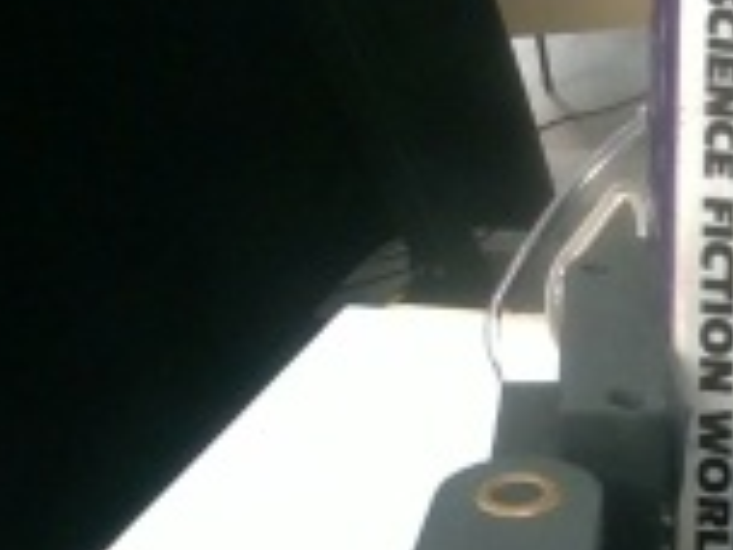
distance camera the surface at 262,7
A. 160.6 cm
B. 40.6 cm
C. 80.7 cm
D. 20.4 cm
A. 160.6 cm
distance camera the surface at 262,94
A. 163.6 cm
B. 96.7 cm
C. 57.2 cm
A. 163.6 cm
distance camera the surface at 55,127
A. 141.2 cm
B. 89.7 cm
A. 141.2 cm
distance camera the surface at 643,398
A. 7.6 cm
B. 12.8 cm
A. 7.6 cm
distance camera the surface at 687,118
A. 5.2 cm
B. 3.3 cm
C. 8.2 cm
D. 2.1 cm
C. 8.2 cm
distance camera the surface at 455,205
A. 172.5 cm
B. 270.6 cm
A. 172.5 cm
